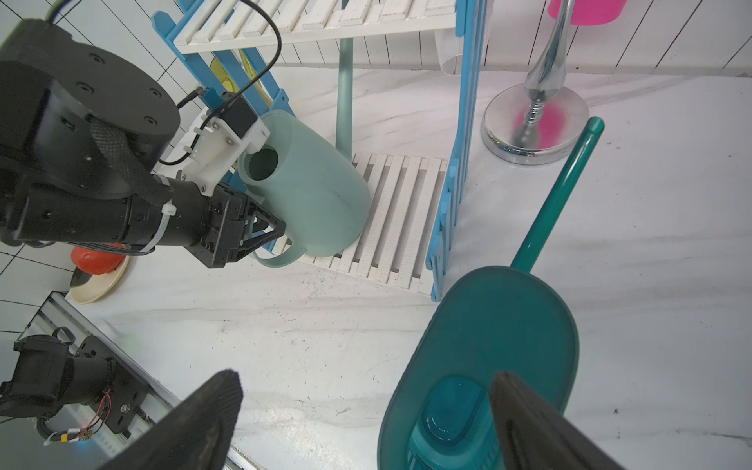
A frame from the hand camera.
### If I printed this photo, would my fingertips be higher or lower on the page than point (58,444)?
Higher.

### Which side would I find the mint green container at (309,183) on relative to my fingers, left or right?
Left.

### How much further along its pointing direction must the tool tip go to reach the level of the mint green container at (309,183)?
Approx. 227 millimeters.

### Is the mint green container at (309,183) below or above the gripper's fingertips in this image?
Above.

